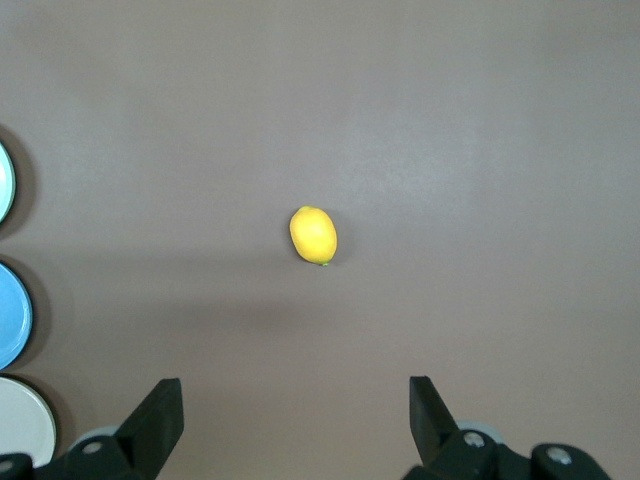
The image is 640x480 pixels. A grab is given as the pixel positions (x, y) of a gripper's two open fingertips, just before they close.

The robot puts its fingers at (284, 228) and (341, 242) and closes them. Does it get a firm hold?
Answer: Yes

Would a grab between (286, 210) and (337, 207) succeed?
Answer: No

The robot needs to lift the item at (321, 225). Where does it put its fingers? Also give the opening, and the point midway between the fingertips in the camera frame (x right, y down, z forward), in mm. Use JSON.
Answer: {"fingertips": [[284, 235], [342, 235]], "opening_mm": 86, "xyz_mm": [-14, -9, 576]}

